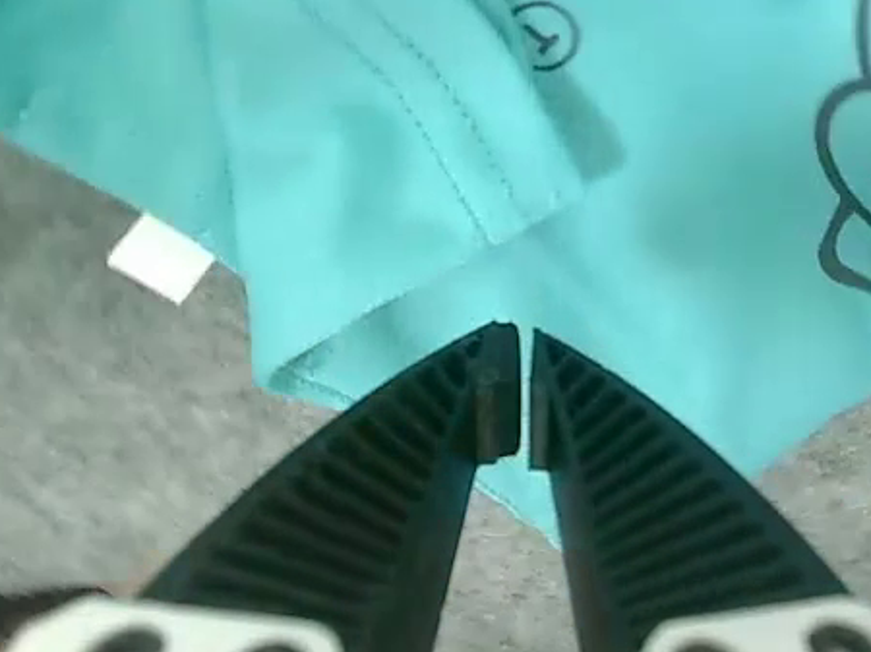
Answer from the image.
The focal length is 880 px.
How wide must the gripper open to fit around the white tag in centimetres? 1.8
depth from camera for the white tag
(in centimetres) 19.0
